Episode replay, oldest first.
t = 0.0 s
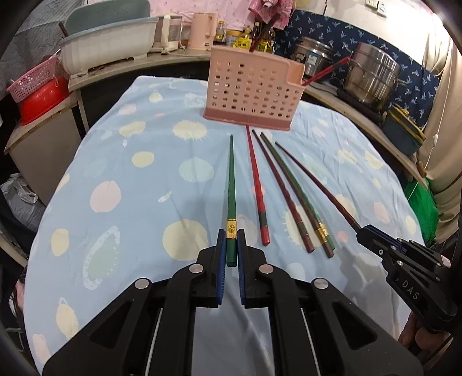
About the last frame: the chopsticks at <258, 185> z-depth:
232 mm
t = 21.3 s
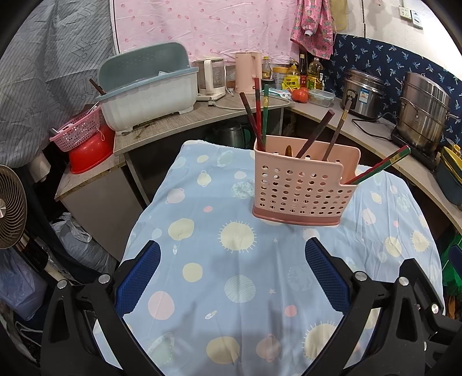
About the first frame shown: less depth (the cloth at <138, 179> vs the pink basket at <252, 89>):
the cloth
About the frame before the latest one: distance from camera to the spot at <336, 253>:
183 mm
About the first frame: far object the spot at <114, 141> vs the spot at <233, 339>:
the spot at <114, 141>
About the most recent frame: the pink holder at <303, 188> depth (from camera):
269 mm
